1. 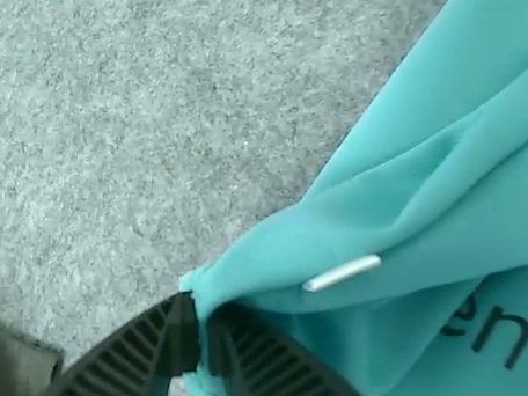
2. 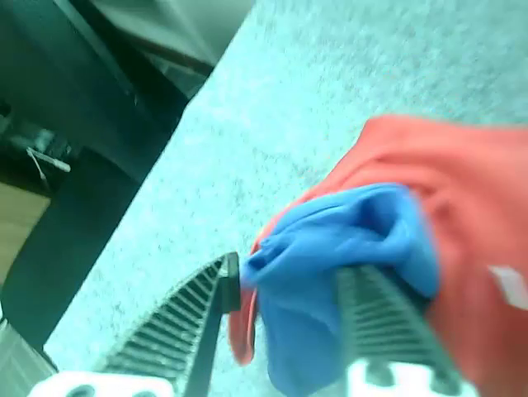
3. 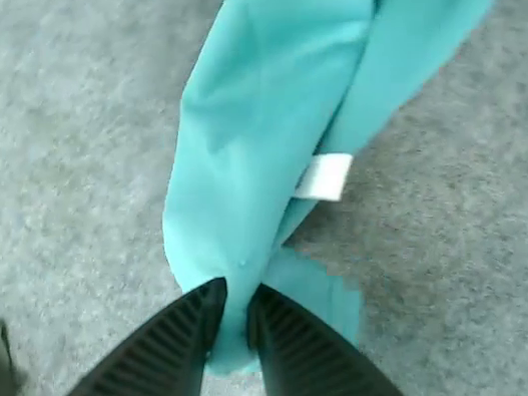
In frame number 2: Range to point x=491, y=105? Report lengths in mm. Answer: 273 millimetres
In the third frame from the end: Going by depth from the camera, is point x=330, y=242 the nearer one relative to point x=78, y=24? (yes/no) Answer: Yes
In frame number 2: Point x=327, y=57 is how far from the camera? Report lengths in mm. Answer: 333 millimetres
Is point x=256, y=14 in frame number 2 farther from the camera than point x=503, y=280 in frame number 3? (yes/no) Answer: Yes
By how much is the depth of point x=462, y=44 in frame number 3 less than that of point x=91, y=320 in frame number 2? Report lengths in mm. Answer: 141 millimetres
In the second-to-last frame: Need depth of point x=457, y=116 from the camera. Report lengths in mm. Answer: 280 millimetres
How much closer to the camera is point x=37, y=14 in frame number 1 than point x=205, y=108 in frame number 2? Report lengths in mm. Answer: 119 millimetres
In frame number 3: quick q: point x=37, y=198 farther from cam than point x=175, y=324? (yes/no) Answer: Yes
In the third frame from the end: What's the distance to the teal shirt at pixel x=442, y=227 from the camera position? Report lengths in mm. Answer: 129 millimetres
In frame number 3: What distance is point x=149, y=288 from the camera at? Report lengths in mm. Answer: 252 millimetres
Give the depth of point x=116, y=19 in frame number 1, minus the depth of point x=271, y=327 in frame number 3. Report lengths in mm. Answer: 119 millimetres
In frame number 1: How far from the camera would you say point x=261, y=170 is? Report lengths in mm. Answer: 189 millimetres
